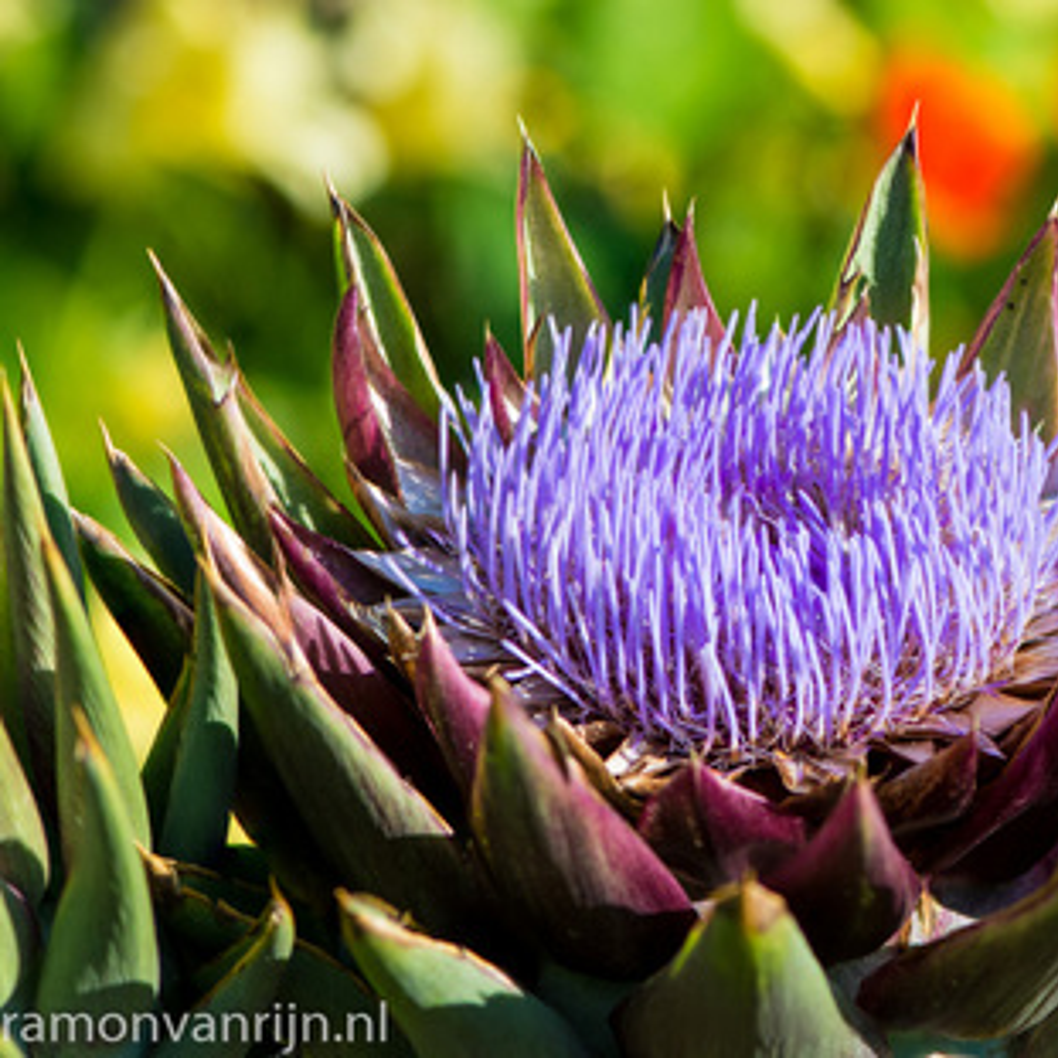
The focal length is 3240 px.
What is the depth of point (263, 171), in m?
0.642
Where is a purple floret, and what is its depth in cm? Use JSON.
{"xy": [763, 535], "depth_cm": 39.6}
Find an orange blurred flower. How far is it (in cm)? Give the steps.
Position in the image: (961, 144)
Endpoints: (923, 52), (998, 239)
Size in the image = √((998 - 923)² + (239 - 52)²) = 201 px
Actual size ≈ 4.3 cm
Depth = focal length · actual size / size in the image = 3240 · 4.3 / 201 = 69.3 cm
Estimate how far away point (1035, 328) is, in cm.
43.5
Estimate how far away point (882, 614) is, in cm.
39.3
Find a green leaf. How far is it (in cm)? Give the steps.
Position in the image: (345, 777)
Endpoints: (209, 573), (457, 927)
Size in the image = √((457 - 209)² + (927 - 573)²) = 432 px
Actual size ≈ 5.0 cm
Depth = focal length · actual size / size in the image = 3240 · 5.0 / 432 = 37.5 cm
